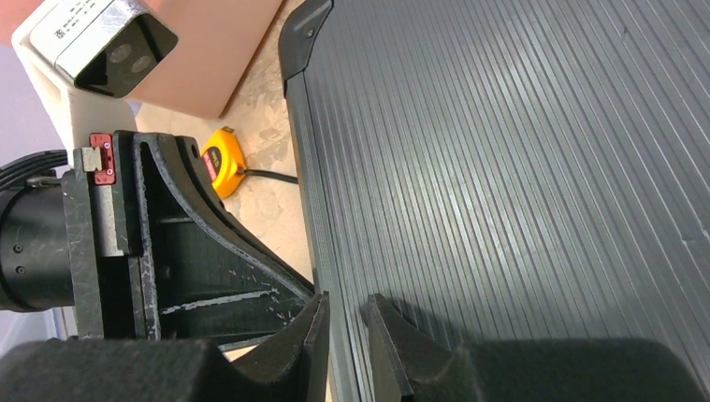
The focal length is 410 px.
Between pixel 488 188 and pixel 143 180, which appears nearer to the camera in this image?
pixel 488 188

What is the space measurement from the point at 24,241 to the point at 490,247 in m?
0.184

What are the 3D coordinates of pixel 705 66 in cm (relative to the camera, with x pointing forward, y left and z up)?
(10.7, -9.4, 3.6)

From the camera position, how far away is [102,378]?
31 mm

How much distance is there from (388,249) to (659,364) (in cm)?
12.4

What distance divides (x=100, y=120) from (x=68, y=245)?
54mm

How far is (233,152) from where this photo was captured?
14.90 inches

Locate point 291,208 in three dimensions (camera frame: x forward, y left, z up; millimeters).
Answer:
(337, 53, -6)

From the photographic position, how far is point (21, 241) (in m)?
0.166

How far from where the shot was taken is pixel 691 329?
0.098 metres

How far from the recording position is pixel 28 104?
20.08 inches

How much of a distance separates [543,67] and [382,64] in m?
0.068

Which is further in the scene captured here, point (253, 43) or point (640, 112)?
point (253, 43)

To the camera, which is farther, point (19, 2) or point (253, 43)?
point (253, 43)

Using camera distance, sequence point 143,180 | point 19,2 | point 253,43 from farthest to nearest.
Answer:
point 253,43 → point 19,2 → point 143,180

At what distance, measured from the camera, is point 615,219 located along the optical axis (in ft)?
0.368

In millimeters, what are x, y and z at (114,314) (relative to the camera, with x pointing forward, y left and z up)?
(166, 99, -47)

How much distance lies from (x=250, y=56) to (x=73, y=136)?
0.276m

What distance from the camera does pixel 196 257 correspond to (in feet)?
0.605

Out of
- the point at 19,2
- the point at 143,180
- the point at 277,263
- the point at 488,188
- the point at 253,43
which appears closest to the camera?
the point at 488,188

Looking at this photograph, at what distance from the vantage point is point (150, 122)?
21.00 inches

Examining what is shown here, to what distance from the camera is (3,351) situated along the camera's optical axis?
2.235ft

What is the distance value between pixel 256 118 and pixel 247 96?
0.107 ft
